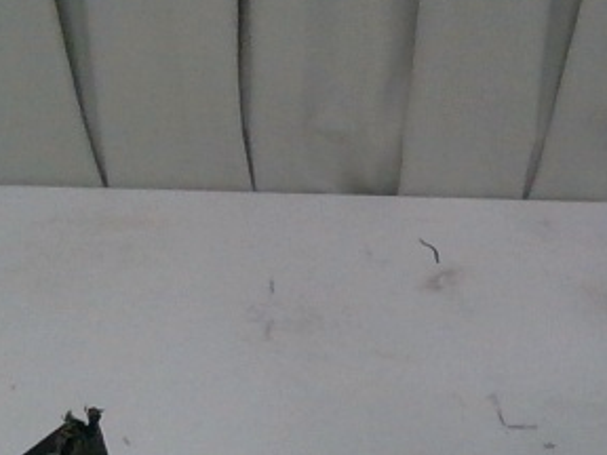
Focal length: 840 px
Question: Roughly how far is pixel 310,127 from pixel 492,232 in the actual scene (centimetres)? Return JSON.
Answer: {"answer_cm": 16.4}

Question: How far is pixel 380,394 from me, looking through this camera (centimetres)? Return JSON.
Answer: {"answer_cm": 48.7}

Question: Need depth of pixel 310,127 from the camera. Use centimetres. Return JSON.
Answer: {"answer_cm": 66.3}

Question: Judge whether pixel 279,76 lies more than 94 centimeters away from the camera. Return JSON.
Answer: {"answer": false}

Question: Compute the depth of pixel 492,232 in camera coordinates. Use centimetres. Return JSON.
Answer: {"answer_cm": 65.1}

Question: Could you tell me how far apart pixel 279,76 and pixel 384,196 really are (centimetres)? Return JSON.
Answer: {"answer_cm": 13.7}

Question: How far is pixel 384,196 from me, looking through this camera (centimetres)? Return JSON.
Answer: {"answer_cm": 69.8}

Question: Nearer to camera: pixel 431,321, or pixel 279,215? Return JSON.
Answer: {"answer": "pixel 431,321"}

